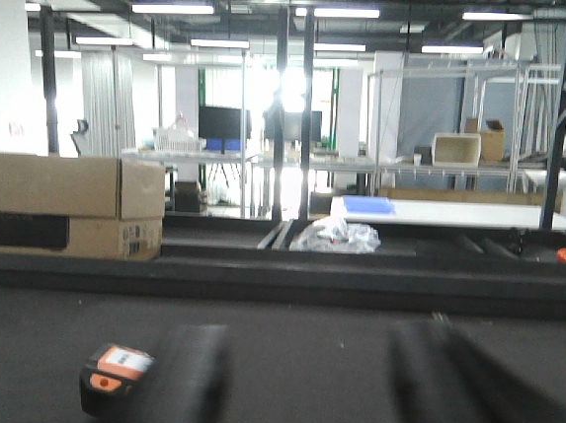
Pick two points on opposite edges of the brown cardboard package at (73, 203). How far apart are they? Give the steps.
True span ≈ 21.0 cm
Opposite edges: (71, 256), (75, 159)
Span in the image = √((75 − 71)² + (256 − 159)²) = 97 px
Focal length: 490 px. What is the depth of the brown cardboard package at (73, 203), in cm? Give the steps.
Depth = focal length × true span / span in the image = 490 × 21.0 / 97 = 106.1 cm
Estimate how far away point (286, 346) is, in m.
0.83
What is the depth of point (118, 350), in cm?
44.2
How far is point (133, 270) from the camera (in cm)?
104.1
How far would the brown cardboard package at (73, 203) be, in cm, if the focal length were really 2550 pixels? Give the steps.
Depth = focal length × true span / span in the image = 2550 × 21.0 / 97 = 552.1 cm
